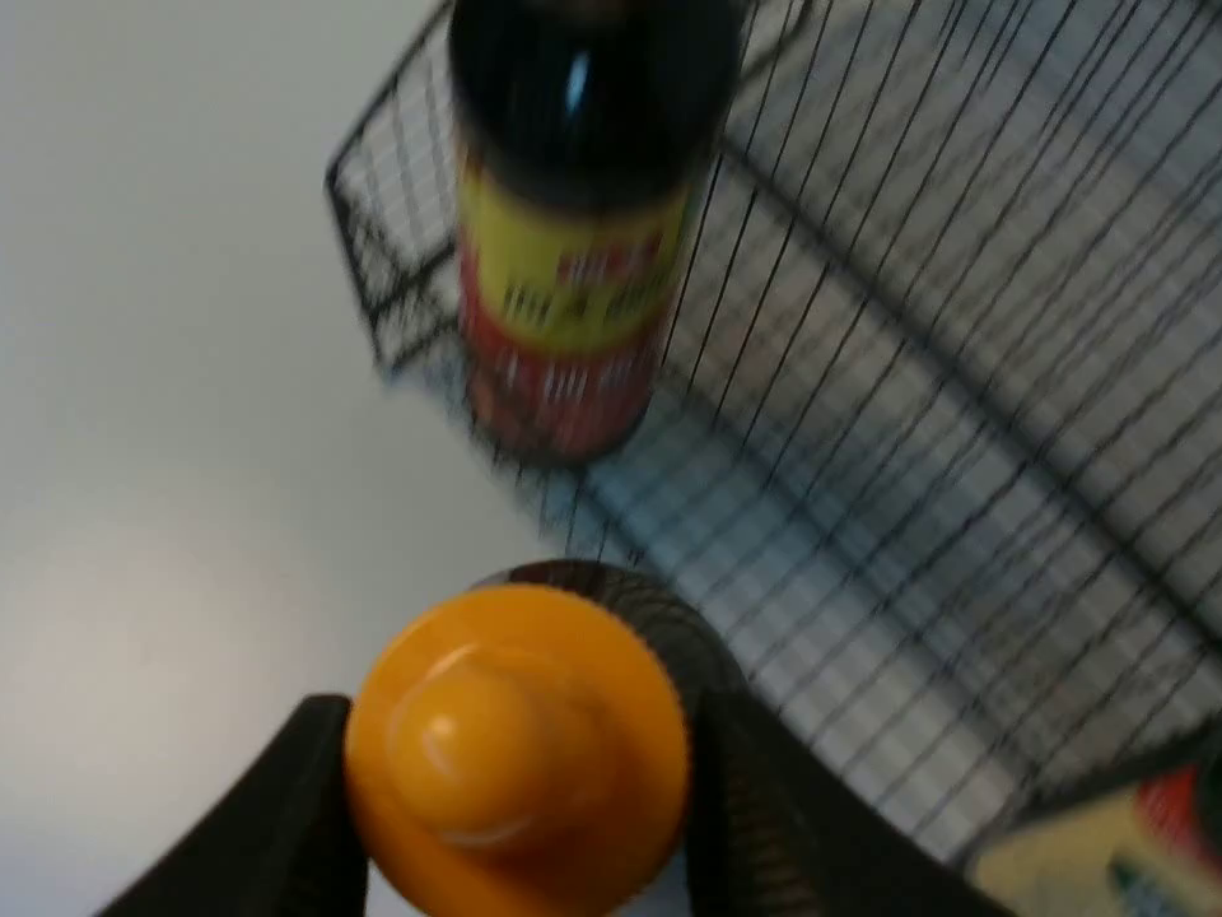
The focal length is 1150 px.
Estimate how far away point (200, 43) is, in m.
0.541
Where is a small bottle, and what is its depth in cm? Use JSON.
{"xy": [591, 78], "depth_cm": 23.4}
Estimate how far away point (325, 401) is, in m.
0.479
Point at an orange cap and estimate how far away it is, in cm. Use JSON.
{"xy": [517, 743], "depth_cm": 8.2}
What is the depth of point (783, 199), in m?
0.492
